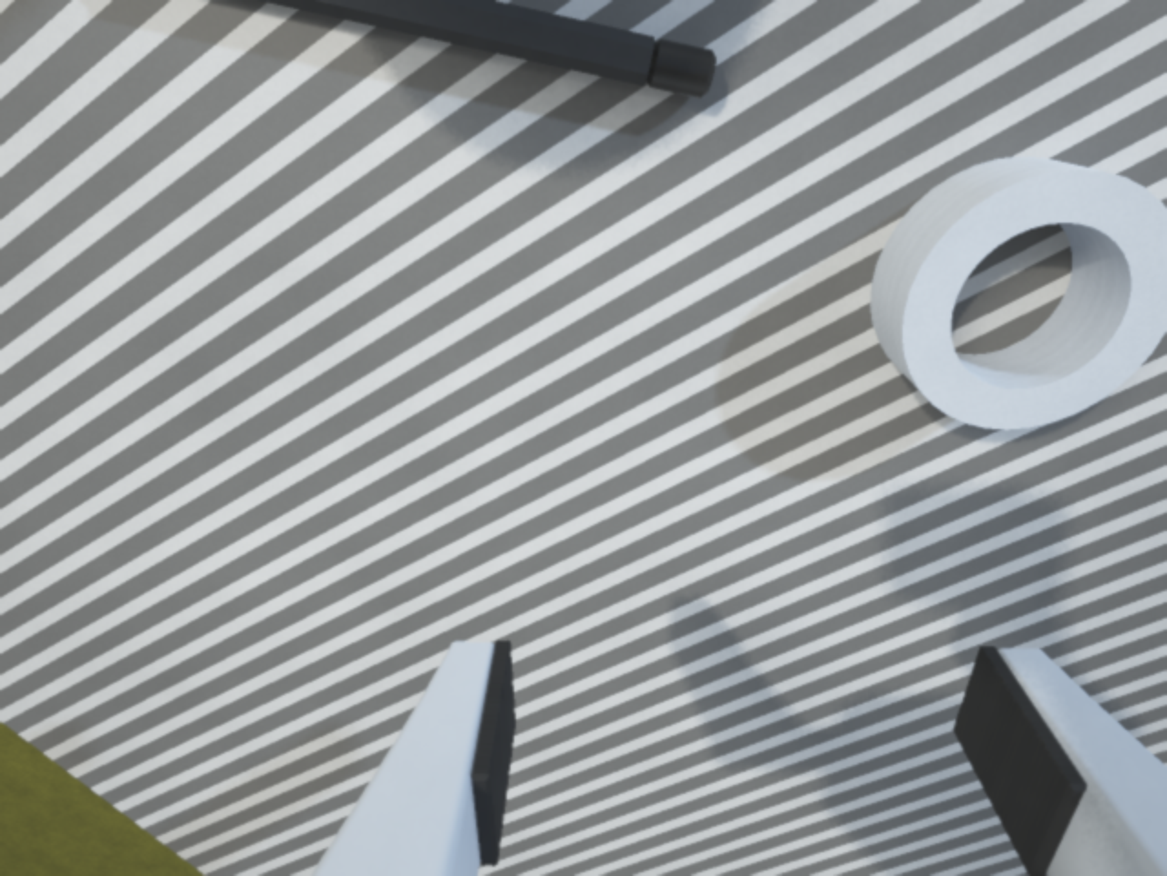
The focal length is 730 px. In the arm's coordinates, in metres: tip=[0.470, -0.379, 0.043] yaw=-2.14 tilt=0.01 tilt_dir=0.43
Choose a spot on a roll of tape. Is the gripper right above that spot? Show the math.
Roll of tape: pixel (1078, 331)
Going straight down, the gripper lands at: (686, 443)
Error right in the picture ≈ 0.076 m
Error up in the picture ≈ 0.032 m
Picture right, in the arm's axes = (cos(yaw), sin(yaw)) = (cos(-2.14), sin(-2.14)) = (-0.539, -0.842)
Picture up, in the arm's axes = (-sin(yaw), cos(yaw)) = (0.842, -0.539)
Move = error right × picture right + error up × picture up = 0.076 × (-0.539, -0.842) + 0.032 × (0.842, -0.539) = (-0.014, -0.081) m
New position = tip + move = (0.470, -0.379) + (-0.014, -0.081) = (0.456, -0.460) m
Distance to move = √((-0.014)² + (-0.081)²) = 0.082 m
Lined up (within 0.02 m)? 0.082 ≥ 0.02, so no
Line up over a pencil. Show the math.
Pencil: pixel (535, 39)
Going straight down, the gripper lands at: (686, 443)
Error right in the picture ≈ -0.031 m
Error up in the picture ≈ 0.084 m
Picture right, in the arm's axes = (cos(yaw), sin(yaw)) = (cos(-2.14), sin(-2.14)) = (-0.539, -0.842)
Picture up, in the arm's axes = (-sin(yaw), cos(yaw)) = (0.842, -0.539)
Move = error right × picture right + error up × picture up = -0.031 × (-0.539, -0.842) + 0.084 × (0.842, -0.539) = (0.087, -0.019) m
New position = tip + move = (0.470, -0.379) + (0.087, -0.019) = (0.557, -0.398) m
Distance to move = √(0.087² + (-0.019)²) = 0.089 m
Lined up already (within 0.02 m)? 0.089 ≥ 0.02, so no
